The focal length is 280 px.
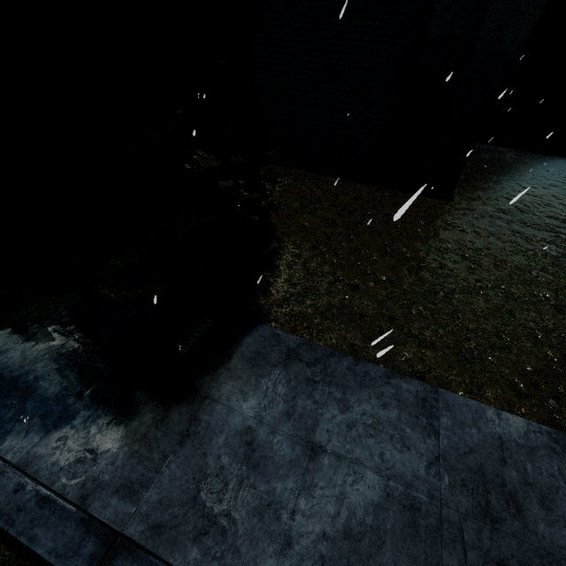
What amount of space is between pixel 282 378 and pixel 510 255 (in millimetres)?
5953

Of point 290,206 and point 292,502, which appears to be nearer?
point 292,502

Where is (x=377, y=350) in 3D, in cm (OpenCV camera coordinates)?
(134, 96, 403)

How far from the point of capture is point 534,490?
9.00 ft

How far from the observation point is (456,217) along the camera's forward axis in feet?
24.1

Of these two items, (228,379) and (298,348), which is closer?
(228,379)

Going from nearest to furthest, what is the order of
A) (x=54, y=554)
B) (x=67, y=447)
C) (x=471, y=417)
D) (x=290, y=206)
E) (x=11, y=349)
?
(x=54, y=554) → (x=67, y=447) → (x=471, y=417) → (x=11, y=349) → (x=290, y=206)

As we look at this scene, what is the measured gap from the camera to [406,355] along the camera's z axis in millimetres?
3996

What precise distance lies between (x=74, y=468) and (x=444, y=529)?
3.37 meters

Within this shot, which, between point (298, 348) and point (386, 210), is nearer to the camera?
point (298, 348)

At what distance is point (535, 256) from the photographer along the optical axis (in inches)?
244

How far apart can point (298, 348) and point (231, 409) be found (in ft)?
3.76

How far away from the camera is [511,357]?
13.5 feet

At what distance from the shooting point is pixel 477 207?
312 inches

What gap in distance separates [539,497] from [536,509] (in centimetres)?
14

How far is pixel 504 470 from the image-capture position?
285 centimetres

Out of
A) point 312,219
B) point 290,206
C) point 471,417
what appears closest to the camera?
point 471,417

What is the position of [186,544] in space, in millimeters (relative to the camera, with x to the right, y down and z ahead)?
(-783, 2114, 2289)

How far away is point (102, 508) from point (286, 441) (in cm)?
168

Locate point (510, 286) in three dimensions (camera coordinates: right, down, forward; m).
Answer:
(4.30, 0.08, 5.34)

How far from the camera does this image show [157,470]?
8.71 ft

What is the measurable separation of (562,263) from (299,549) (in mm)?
7404

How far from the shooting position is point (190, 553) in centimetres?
225
